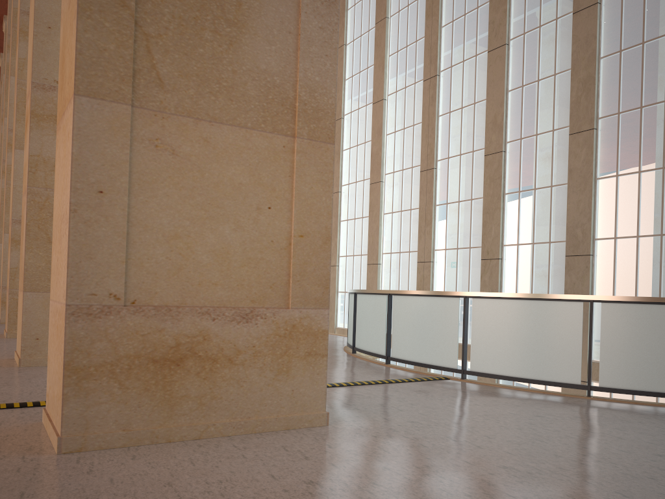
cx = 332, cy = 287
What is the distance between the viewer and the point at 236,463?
5484 millimetres

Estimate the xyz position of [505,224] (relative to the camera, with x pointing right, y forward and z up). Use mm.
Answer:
(5620, 18660, 2035)

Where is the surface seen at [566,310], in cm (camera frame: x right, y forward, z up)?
(414, 1015, -42)

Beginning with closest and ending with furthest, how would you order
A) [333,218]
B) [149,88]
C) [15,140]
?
[149,88]
[15,140]
[333,218]

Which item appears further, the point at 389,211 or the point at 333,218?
the point at 333,218

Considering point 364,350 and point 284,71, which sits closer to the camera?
point 284,71

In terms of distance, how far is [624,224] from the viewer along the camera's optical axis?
15211 millimetres

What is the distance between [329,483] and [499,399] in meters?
5.20

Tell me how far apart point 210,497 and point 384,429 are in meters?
2.96

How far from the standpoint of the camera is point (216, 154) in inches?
254

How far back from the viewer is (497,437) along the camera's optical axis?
686 cm

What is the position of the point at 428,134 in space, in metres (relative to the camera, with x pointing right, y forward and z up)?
(3.66, 21.82, 5.81)

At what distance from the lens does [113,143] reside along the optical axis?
5.84 m

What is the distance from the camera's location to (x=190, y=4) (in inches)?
247

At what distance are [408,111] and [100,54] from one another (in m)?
18.8

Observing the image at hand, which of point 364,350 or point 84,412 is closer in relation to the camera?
point 84,412

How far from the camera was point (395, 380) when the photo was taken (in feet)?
35.9

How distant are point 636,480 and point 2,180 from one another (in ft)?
100

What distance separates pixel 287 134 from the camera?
6.91 metres

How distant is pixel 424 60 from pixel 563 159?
7.99 m

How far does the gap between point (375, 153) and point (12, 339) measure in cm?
1557

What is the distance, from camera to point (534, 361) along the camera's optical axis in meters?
10.5

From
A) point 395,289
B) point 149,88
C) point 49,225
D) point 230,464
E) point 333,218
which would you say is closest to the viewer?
point 230,464
